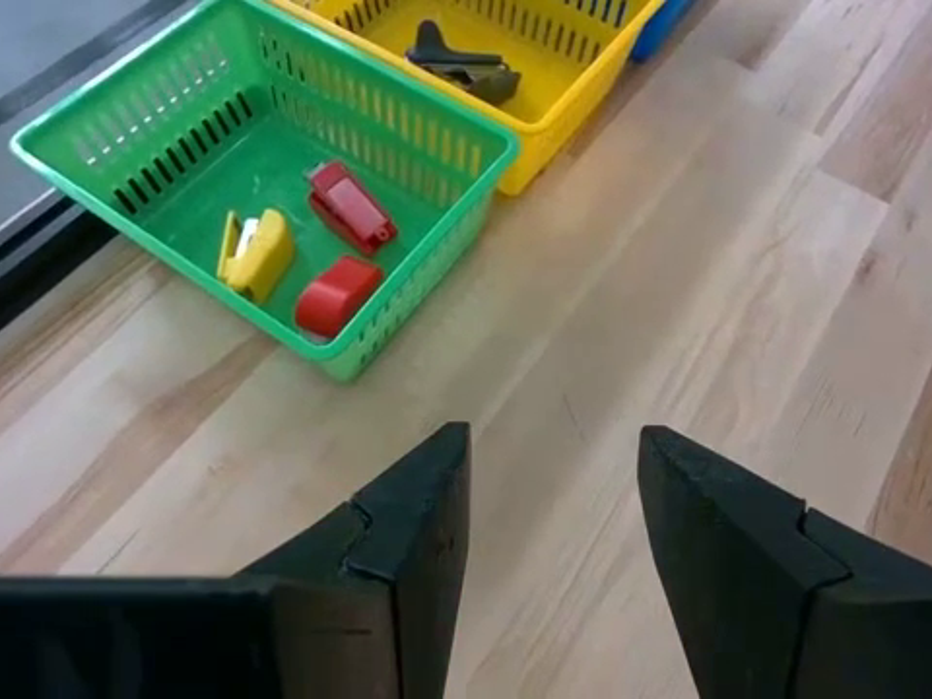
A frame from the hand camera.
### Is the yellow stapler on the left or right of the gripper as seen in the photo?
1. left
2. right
1

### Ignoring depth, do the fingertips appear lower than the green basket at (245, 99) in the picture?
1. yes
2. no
1

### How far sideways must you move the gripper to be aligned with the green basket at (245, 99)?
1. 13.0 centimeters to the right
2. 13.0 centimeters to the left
2

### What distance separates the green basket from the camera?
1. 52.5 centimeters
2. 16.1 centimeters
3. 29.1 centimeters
3

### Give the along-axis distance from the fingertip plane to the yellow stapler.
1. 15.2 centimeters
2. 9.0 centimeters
1

